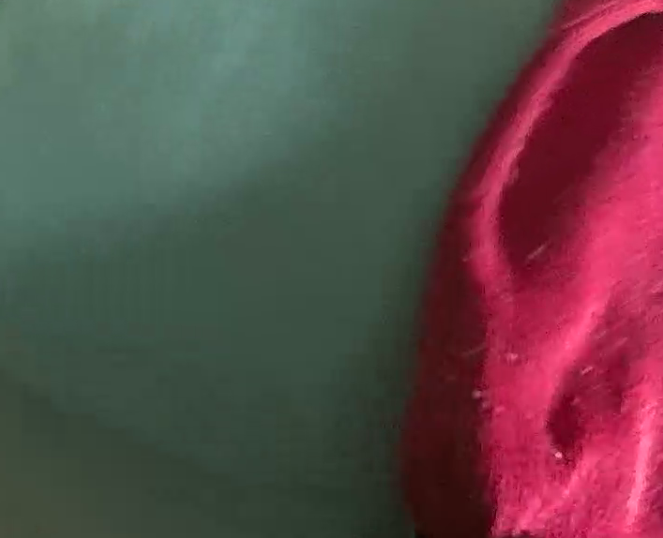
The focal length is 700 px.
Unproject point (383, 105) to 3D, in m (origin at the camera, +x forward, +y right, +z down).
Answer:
(0.256, 0.017, -0.061)

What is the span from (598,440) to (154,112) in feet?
0.57

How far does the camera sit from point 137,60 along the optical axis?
24.1cm

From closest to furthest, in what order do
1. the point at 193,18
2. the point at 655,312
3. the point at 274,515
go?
the point at 274,515 → the point at 655,312 → the point at 193,18

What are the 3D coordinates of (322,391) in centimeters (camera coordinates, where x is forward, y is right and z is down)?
(18.4, -0.3, 3.2)

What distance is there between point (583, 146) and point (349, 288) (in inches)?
4.31

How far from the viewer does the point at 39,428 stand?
16.0 cm

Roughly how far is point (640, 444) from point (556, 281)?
5.5cm

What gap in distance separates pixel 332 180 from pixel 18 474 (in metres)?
0.13

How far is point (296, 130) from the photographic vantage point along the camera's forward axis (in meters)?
0.24

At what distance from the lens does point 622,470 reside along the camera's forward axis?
0.570 feet

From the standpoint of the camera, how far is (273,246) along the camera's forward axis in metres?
0.21

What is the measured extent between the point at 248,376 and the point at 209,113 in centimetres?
9.8

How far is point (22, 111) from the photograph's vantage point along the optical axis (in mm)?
216

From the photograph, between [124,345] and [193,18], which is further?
[193,18]

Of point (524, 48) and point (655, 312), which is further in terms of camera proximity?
point (524, 48)

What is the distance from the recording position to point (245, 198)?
21.5 centimetres

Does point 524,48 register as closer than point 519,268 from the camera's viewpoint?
No

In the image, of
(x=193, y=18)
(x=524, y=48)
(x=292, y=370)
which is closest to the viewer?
(x=292, y=370)

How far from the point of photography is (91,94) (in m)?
0.23

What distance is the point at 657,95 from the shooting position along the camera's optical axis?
0.28 meters

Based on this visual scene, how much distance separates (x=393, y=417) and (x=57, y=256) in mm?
105

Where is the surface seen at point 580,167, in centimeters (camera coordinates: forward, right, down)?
(23.9, 8.8, -3.8)
